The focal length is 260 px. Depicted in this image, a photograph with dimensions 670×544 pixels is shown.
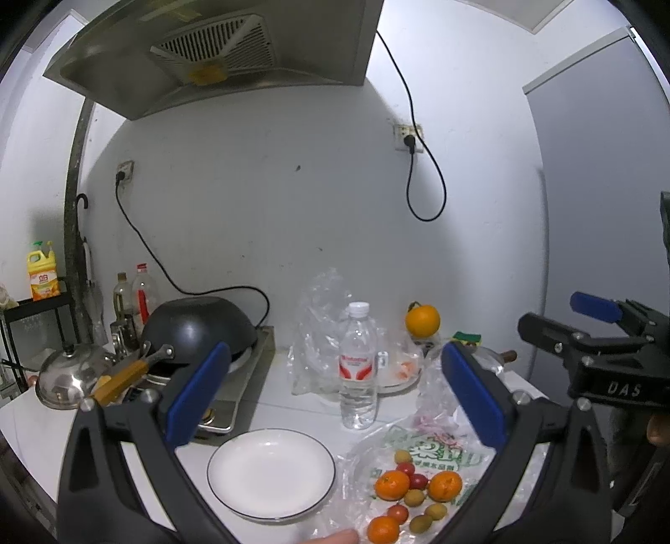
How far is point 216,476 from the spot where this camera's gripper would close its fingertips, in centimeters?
31.2

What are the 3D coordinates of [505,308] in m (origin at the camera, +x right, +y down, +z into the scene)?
(0.607, 0.133, 0.751)

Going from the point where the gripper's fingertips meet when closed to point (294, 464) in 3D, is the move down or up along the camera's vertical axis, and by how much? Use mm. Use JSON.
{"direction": "down", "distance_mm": 253}

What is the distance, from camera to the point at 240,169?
68.9cm

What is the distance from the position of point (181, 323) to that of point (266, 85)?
728mm

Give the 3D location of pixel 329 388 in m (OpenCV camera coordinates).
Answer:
(-0.008, 0.252, 0.507)

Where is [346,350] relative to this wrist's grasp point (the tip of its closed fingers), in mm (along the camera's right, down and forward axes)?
(20, 89, 250)

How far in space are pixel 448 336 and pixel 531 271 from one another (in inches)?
16.27

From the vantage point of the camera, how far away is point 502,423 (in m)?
0.058

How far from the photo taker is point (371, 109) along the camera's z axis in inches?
26.57

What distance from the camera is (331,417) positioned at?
0.429 meters

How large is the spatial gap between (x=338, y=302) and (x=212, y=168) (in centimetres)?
55.8

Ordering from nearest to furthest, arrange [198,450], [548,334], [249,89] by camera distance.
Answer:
[548,334] < [198,450] < [249,89]

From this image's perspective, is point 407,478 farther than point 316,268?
No

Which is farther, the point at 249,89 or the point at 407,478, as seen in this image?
the point at 249,89

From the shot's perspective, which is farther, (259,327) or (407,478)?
(259,327)

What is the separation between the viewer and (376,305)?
29.14 inches

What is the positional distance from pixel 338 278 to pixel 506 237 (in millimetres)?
611

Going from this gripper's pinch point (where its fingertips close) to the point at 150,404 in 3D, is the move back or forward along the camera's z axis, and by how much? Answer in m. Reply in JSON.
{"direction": "back", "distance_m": 0.069}

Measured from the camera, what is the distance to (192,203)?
69.6 centimetres

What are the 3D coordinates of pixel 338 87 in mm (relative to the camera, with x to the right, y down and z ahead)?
(19, -580, 664)

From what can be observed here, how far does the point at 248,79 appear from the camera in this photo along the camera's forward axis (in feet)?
2.056

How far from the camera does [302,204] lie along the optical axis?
0.705m

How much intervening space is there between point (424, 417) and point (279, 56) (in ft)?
3.066

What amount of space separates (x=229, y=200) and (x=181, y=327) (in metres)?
0.406

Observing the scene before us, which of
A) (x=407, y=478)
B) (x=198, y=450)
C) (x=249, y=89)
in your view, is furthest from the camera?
(x=249, y=89)

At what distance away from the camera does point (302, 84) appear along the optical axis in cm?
65.0
